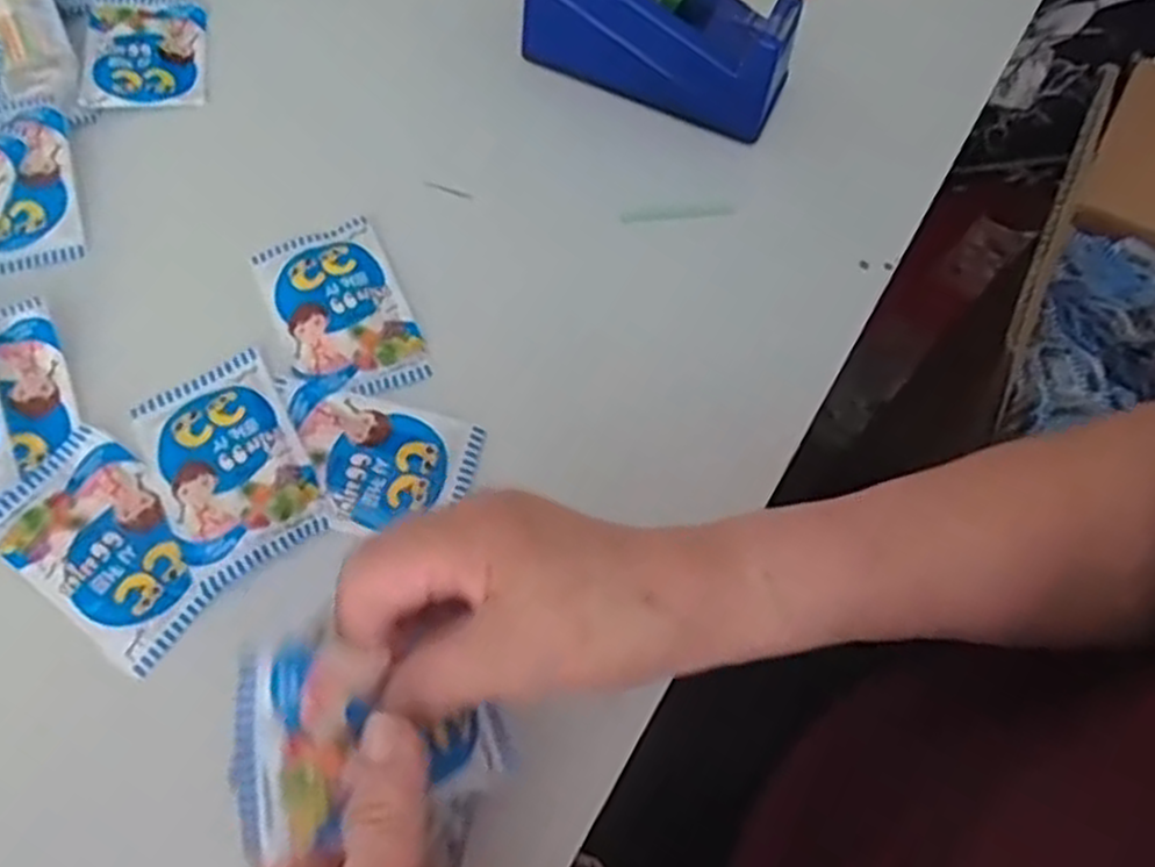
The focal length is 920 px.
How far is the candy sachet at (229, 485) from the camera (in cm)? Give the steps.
Edge pixels: (186, 382), (268, 562)
Real size ≈ 8.9 cm
Size in pixels = √((268 - 186)² + (562 - 382)²) = 198 px
Distance from the camera = focal length · real size / size in pixels = 920 · 8.9 / 198 = 41.4 cm
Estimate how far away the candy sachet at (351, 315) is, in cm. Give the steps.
Edge pixels: (319, 233), (372, 392)
Real size ≈ 8.4 cm
Size in pixels = √((372 - 319)² + (392 - 233)²) = 168 px
Distance from the camera = focal length · real size / size in pixels = 920 · 8.4 / 168 = 46.0 cm
